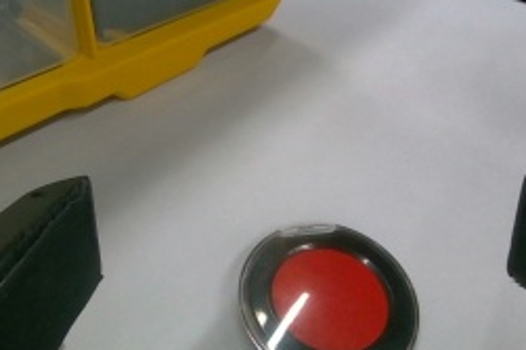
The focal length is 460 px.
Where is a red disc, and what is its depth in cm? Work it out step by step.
Location: (327, 294)
Edges: (278, 274), (385, 328)
Size in the image = sqrt((385 - 278)^2 + (328 - 274)^2) = 120 px
True size: about 4.0 cm
Distance = focal length * true size / size in the image = 460 * 4.0 / 120 = 15.3 cm
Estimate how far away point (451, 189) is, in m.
0.21
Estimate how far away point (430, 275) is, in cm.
17.7
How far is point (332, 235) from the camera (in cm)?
17.5
